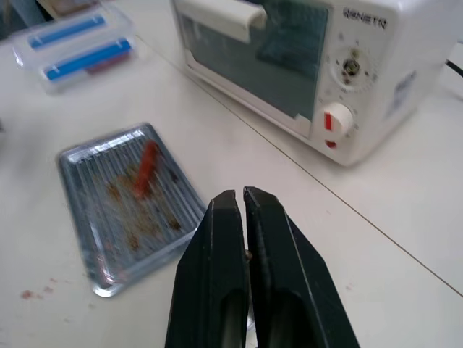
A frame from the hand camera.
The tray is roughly 5.6 inches across.
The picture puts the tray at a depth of 12.9 inches.
